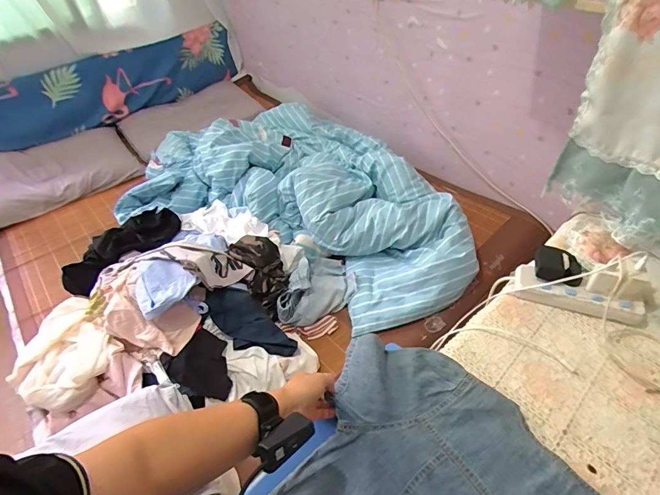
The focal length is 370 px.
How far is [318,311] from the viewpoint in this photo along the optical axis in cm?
109.9

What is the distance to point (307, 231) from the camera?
1251 millimetres

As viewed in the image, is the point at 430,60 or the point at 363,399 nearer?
the point at 363,399

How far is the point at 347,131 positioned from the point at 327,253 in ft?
1.982

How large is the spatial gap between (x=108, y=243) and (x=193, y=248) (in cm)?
38.2

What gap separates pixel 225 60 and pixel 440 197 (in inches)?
62.44

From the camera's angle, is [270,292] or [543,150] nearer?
[270,292]

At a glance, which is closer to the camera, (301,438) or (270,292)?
(301,438)

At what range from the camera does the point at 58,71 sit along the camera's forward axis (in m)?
1.627

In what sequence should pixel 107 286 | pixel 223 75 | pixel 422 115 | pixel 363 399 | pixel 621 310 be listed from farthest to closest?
1. pixel 223 75
2. pixel 422 115
3. pixel 107 286
4. pixel 621 310
5. pixel 363 399

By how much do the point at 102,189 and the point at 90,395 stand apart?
3.709 ft

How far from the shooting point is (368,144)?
1.528 m

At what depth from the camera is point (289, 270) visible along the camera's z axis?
1.185 meters

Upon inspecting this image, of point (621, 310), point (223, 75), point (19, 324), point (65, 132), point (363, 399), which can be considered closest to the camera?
point (363, 399)

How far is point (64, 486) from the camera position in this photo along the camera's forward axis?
0.803 ft

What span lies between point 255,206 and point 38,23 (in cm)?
136.7

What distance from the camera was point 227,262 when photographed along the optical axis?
108.8cm

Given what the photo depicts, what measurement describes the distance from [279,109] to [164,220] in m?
0.799

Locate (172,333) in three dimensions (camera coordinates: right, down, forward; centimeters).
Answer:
(-41.0, 22.2, 96.5)

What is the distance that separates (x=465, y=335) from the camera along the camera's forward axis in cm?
68.4

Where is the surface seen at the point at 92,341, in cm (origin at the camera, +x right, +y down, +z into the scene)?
(-64.6, 25.6, 100.5)

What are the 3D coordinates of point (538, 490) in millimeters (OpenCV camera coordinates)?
(272, 317, 487)

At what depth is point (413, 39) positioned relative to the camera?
1323mm
